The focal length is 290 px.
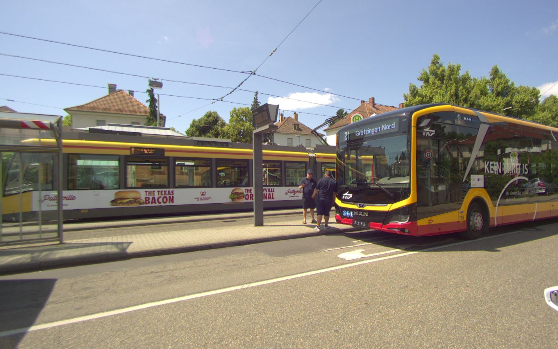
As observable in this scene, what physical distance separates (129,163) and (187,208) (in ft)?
9.29

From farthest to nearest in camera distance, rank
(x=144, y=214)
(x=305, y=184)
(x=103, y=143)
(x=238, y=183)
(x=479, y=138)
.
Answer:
(x=238, y=183) > (x=144, y=214) > (x=103, y=143) > (x=305, y=184) > (x=479, y=138)

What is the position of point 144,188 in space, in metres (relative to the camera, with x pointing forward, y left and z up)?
(11.32, 5.42, -0.44)

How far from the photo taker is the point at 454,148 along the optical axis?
9.87 m

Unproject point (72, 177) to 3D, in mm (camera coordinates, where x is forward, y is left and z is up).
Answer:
(12235, 8920, -31)

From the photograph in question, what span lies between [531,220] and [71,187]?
1787 centimetres

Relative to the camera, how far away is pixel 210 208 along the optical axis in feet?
41.3

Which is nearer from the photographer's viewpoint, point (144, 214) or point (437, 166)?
point (437, 166)

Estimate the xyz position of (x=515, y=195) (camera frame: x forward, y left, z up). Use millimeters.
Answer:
(8320, -6813, -520)

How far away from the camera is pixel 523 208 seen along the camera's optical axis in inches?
339

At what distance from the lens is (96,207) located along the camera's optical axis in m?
10.5

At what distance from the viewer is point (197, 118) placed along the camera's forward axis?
244 feet

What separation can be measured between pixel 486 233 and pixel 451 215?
1859 mm

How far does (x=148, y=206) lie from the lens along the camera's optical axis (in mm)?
11364

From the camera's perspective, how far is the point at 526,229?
826cm

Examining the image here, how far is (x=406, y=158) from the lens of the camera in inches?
237

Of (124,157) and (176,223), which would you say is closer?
(176,223)

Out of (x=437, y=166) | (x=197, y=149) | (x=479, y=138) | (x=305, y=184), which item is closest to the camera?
(x=437, y=166)

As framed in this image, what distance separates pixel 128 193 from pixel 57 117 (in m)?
5.99

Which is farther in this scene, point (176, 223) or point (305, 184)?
point (176, 223)

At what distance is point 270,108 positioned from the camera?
26.0 feet

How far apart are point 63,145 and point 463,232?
12.7 meters

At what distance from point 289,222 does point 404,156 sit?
4205 mm
